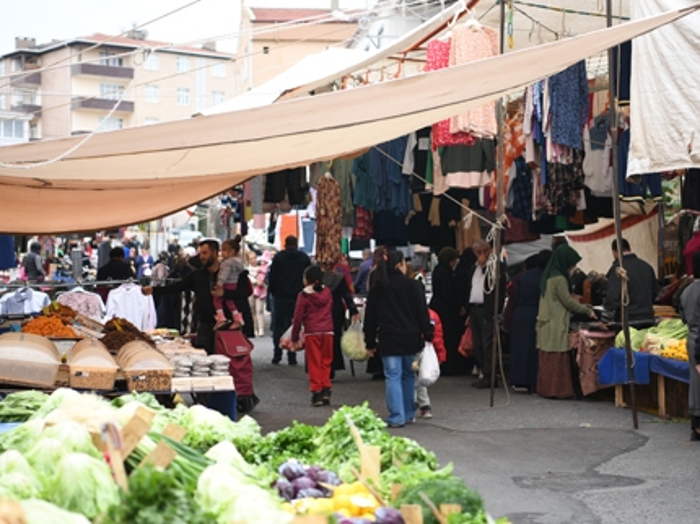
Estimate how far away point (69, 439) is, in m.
5.59
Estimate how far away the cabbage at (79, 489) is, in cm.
491.4
